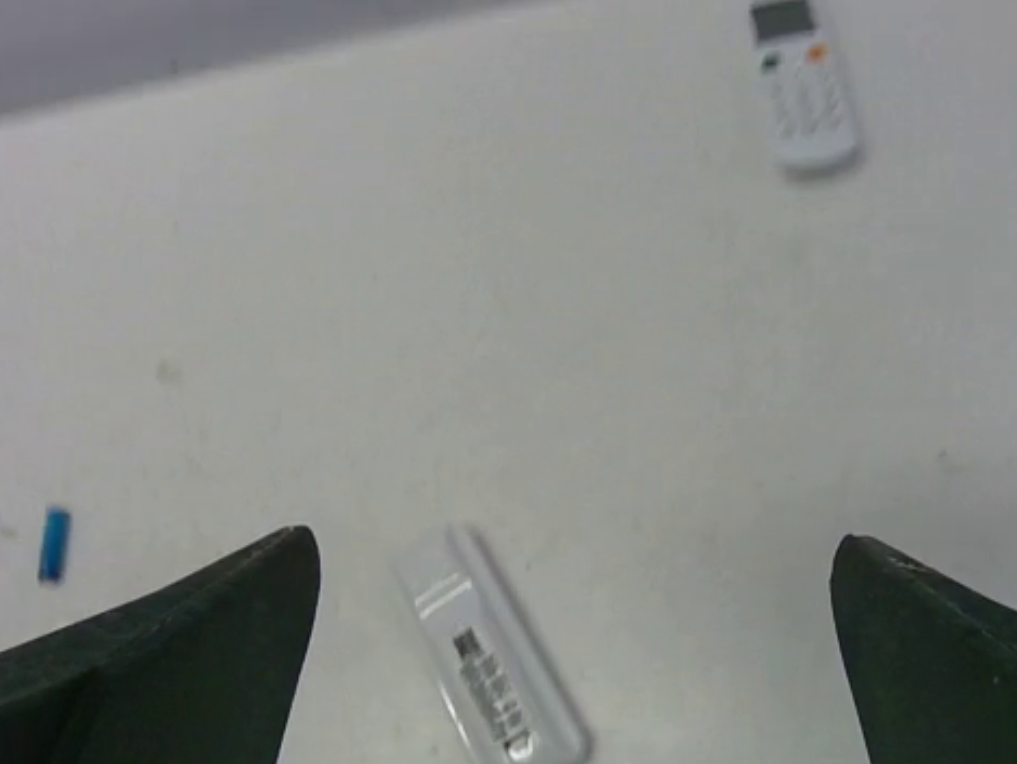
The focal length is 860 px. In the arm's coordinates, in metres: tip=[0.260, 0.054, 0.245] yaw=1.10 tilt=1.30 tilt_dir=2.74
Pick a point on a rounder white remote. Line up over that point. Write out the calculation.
Rounder white remote: pixel (812, 120)
Spot straight below the gripper: (702, 715)
Error right in the image ≈ 0.079 m
Error up in the image ≈ 0.317 m
Image right, in the arm's axes = (cos(yaw), sin(yaw)) = (cos(1.10), sin(1.10)) = (0.454, 0.891)
Image up, in the arm's axes = (-sin(yaw), cos(yaw)) = (-0.891, 0.454)
Move = error right · image right + error up · image up = 0.079 · (0.454, 0.891) + 0.317 · (-0.891, 0.454) = (-0.247, 0.214) m
New position = tip + move = (0.260, 0.054) + (-0.247, 0.214) = (0.013, 0.268) m
Distance to move = √((-0.247)² + 0.214²) = 0.327 m
Lined up already (within 0.02 m)? 0.327 ≥ 0.02, so no
